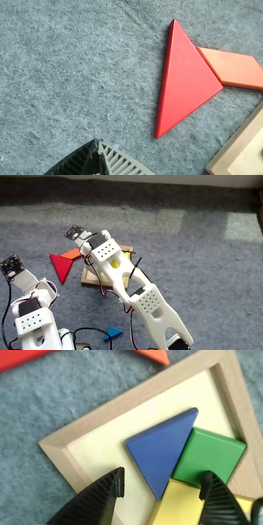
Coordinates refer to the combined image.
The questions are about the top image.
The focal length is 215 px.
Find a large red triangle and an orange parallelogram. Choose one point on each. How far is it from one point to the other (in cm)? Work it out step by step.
Large red triangle: pixel (185, 80), depth ≈ 16.6 cm
Orange parallelogram: pixel (234, 69), depth ≈ 17.2 cm
Difference in the image plane ≈ 4.2 cm
Depth difference = 17.2 - 16.6 = 0.6 cm
Distance = √(difference in the image plane² + depth difference²) = √(4.2² + 0.6²) = 4.2 cm
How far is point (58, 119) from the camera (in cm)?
16.3
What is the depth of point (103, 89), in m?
0.169
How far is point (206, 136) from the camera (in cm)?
17.3
